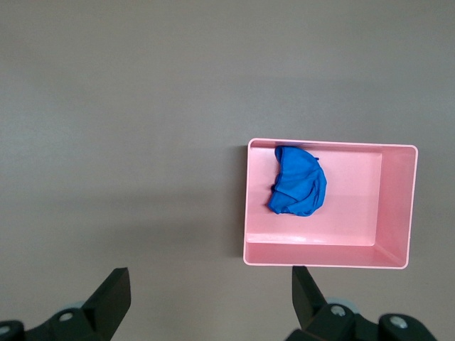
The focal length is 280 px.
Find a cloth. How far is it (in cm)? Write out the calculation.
Pixel: (298, 181)
Opposite edges: (294, 215), (303, 149)
Apparent size = √((303 − 294)² + (215 − 149)²) = 67 px
Physical size ≈ 14.1 cm
Depth = focal length × physical size ÷ apparent size = 280 × 14.1 ÷ 67 = 58.9 cm
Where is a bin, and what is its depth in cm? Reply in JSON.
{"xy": [355, 213], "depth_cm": 62.6}
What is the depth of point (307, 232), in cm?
62.8
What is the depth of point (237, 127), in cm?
60.6
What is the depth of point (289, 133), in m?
0.609
